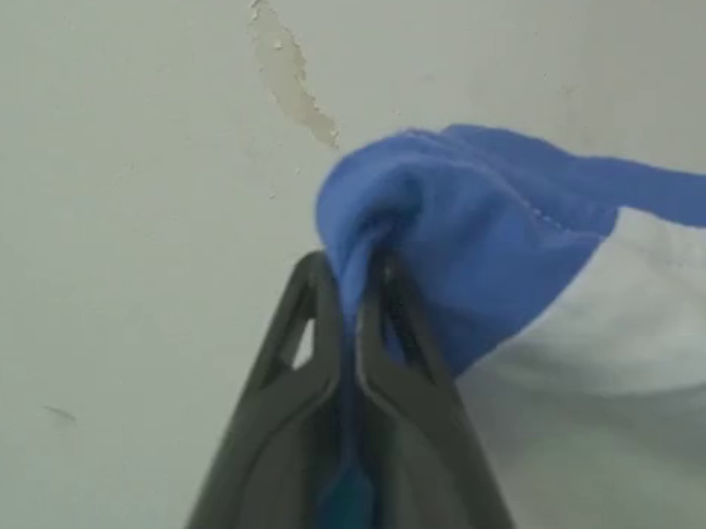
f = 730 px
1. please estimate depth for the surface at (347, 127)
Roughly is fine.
29 cm
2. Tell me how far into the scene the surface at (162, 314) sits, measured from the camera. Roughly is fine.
31 cm
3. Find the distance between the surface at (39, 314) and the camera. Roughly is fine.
30 cm
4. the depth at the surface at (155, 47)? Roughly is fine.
28 cm
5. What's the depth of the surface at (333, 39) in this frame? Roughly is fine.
29 cm
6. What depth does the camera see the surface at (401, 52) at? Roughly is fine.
29 cm
